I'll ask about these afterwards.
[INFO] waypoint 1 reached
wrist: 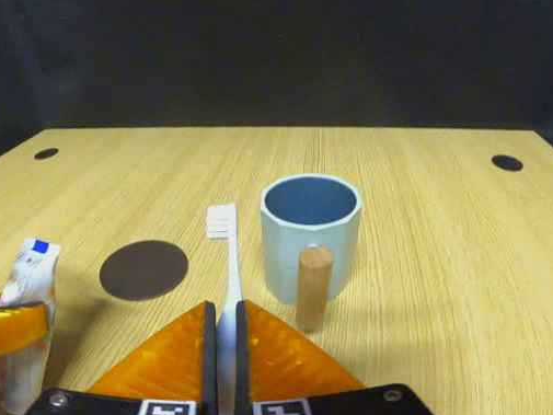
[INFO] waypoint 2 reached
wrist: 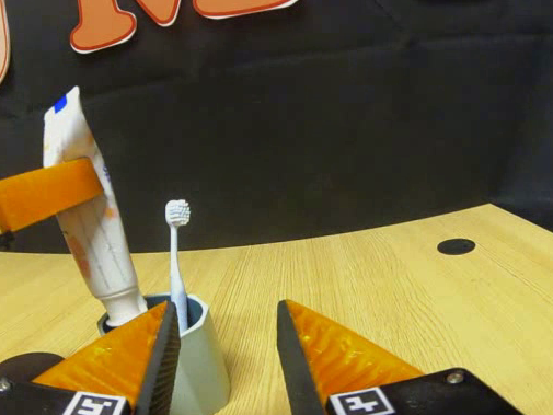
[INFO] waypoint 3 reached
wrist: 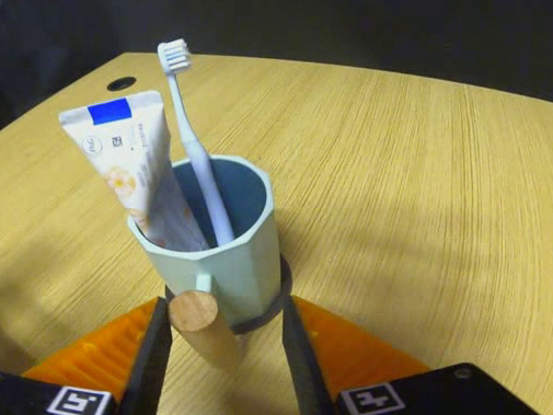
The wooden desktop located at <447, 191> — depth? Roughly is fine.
25 cm
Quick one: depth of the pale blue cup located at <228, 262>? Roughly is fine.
13 cm
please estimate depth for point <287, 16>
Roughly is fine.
38 cm
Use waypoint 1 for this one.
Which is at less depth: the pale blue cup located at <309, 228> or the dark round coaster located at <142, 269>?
the pale blue cup
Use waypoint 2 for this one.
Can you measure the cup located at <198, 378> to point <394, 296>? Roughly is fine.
20 cm
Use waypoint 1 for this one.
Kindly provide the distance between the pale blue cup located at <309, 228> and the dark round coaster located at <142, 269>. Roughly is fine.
17 cm
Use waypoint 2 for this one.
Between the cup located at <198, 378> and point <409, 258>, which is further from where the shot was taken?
point <409, 258>
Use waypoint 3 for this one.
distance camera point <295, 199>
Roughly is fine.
26 cm
